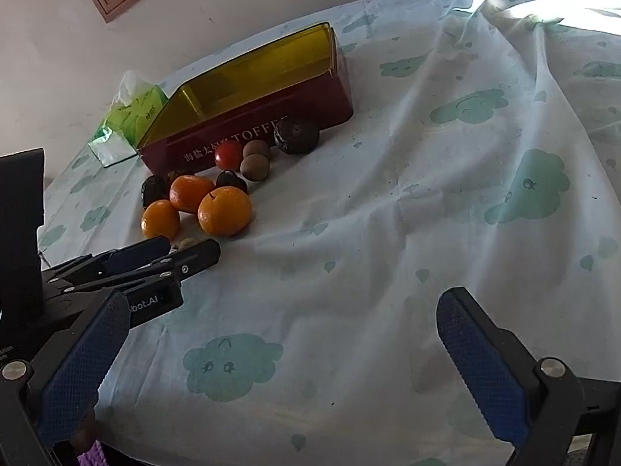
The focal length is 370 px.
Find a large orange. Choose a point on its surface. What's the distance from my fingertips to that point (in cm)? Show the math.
Where the fingertips would meet: pixel (287, 285), depth ≈ 12.9 cm
Large orange: pixel (224, 213), depth ≈ 26.6 cm
Forward = object depth - fingertip depth = 26.6 - 12.9 = 13.7 cm
Right of the fingertips ≈ -4.5 cm
Down from the fingertips ≈ -1.6 cm
Distance = √(forward² + right² + down²) = √(13.7² + (-4.5)² + (-1.6)²) = 14.5 cm
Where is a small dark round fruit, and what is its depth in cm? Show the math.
Pixel: (297, 135)
Edge pixels: (274, 135), (319, 135)
Apparent size = 319 - 274 = 45 px
Actual size ≈ 3.8 cm
Distance = focal length × actual size / apparent size = 370 × 3.8 / 45 = 31.2 cm
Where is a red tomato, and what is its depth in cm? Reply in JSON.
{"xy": [227, 152], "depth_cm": 34.0}
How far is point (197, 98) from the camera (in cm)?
52.2
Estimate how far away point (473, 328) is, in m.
0.08
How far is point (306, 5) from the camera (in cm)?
78.9
